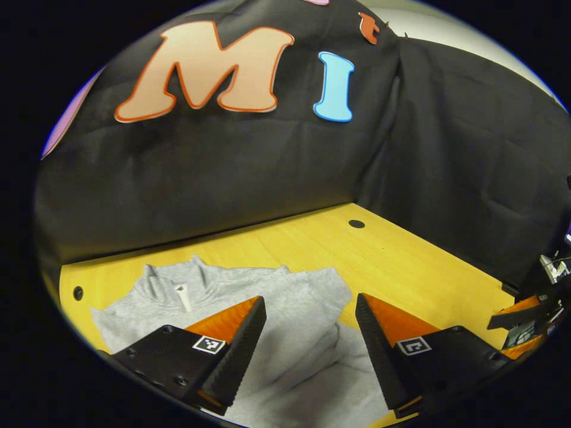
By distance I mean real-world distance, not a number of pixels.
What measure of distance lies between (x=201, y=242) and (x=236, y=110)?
1.040 ft

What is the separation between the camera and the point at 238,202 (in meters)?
0.420

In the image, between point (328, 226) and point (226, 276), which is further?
point (328, 226)

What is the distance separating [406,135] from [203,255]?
720mm

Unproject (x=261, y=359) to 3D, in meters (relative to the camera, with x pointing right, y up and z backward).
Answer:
(-0.039, -0.198, -0.165)

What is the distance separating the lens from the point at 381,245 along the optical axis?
42.2 centimetres

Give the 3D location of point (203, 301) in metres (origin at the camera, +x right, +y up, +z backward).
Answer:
(-0.130, -0.146, -0.242)

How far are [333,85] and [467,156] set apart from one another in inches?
19.14

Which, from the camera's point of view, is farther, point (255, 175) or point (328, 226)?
point (328, 226)

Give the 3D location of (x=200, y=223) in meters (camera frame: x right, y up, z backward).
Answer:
(-0.189, -0.021, -0.391)

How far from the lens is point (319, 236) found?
1.478 feet

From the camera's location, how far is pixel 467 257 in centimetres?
42.1

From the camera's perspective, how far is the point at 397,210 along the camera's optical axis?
24.67 inches

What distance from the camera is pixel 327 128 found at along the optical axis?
425 millimetres

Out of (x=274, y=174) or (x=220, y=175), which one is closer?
(x=220, y=175)

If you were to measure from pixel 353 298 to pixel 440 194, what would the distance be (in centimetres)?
50.8

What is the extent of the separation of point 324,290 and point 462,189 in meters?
0.572

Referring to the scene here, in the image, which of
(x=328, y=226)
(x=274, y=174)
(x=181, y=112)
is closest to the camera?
(x=181, y=112)

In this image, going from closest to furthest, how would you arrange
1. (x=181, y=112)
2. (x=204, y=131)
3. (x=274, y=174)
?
(x=181, y=112) < (x=204, y=131) < (x=274, y=174)

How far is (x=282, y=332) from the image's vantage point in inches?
8.33

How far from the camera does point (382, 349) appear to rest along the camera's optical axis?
58mm

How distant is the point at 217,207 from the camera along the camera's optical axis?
0.398 meters

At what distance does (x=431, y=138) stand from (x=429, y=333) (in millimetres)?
657
